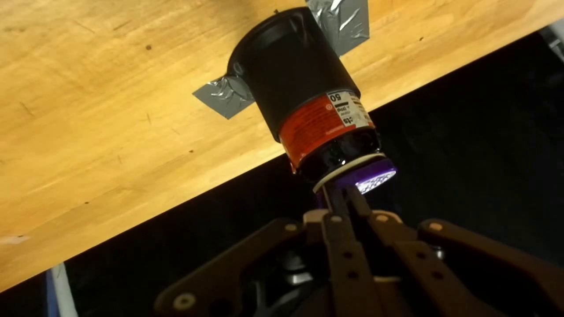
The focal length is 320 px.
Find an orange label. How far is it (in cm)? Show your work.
Location: (333, 113)
Edge pixels: (283, 145), (360, 104)
Span in pixels = √((360 − 283)² + (145 − 104)²) = 87 px
True span ≈ 6.8 cm
Depth = focal length × true span ÷ span in pixels = 320 × 6.8 ÷ 87 = 25.0 cm
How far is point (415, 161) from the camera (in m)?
0.874
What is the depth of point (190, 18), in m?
0.212
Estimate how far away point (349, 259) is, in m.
0.095
